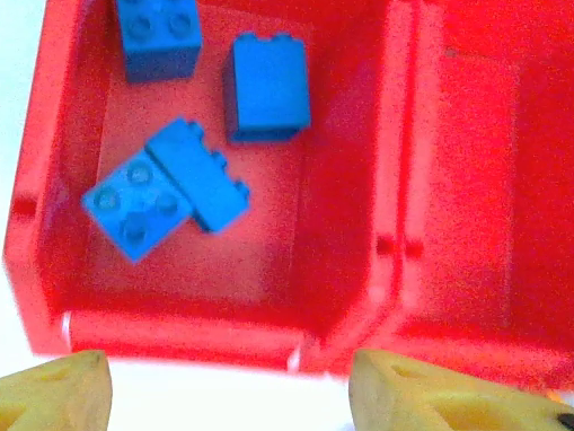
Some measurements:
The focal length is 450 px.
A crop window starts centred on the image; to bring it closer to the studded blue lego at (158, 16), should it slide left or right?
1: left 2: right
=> 1
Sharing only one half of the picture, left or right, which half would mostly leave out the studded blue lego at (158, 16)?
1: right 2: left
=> 1
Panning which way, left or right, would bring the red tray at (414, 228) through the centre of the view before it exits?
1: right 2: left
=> 1
